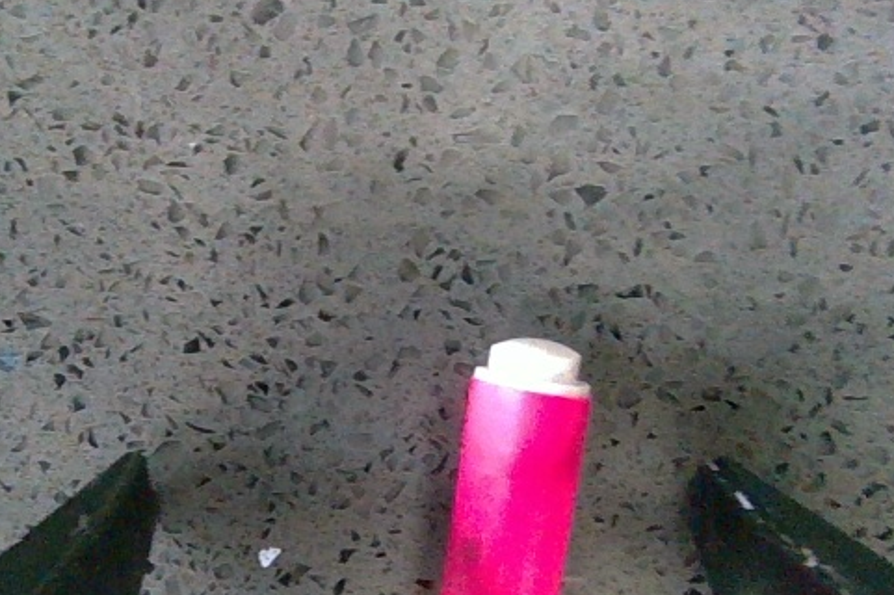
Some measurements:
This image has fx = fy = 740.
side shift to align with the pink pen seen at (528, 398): 1.4 centimeters to the right
